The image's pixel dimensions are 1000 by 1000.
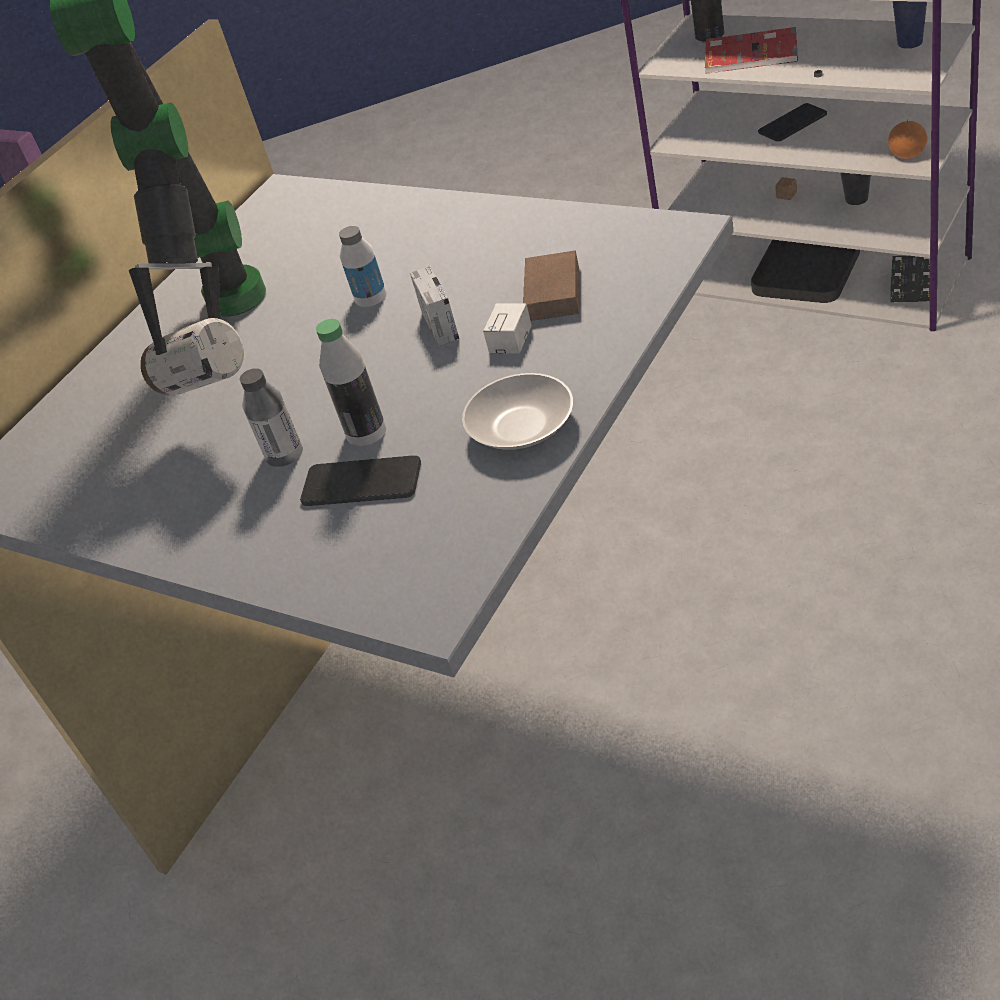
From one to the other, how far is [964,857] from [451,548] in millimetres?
1102

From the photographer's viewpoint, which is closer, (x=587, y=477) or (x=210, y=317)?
(x=210, y=317)

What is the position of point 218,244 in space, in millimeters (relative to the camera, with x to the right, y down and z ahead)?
(-404, -367, 1934)

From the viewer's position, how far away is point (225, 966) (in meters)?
2.261

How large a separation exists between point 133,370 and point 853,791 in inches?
52.94

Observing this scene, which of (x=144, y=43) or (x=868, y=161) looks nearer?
(x=868, y=161)

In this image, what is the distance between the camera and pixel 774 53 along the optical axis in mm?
2888

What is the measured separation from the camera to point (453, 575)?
1.519 meters

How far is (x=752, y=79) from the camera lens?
9.373 ft

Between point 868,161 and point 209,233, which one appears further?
point 868,161

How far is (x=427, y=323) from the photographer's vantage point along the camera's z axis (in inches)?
74.08

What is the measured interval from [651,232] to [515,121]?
2398mm

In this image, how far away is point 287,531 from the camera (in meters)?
1.632

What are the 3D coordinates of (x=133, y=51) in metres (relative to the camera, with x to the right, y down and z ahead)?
(-0.453, -0.554, 1.663)

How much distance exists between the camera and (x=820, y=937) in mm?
2081

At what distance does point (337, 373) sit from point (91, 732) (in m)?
0.891

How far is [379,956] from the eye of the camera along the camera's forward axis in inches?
87.19
